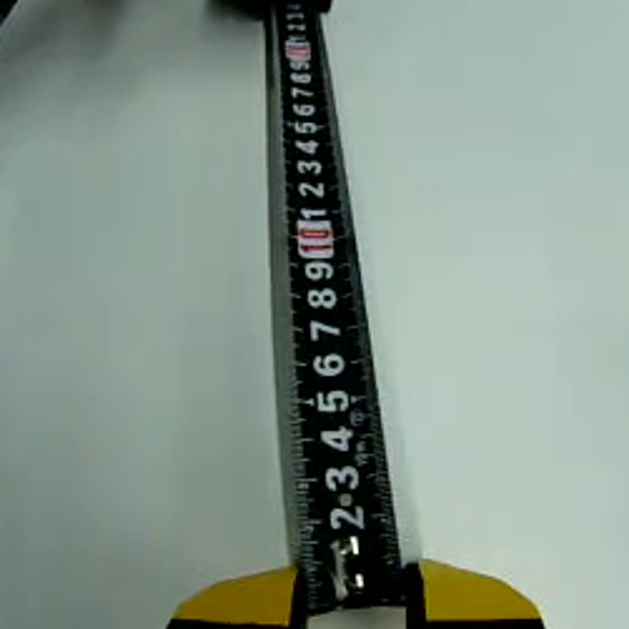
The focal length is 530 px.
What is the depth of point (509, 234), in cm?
17.5
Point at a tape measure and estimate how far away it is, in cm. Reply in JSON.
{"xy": [347, 545], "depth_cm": 10.7}
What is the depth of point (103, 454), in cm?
14.3
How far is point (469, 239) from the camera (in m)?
0.174
